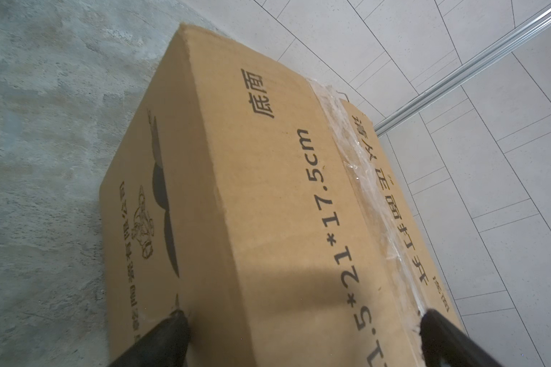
Looking at this frame, should the TCP go left to align with the box at <239, 238>?
yes
Looking at the wrist camera feed, what's the up/down separation between the box at <239, 238> and the gripper's pointing line?
up: 1.4 inches
Along the line the hand is pointing, how far ahead of the fingertips does the box at <239, 238> lie?
roughly 0.2 inches
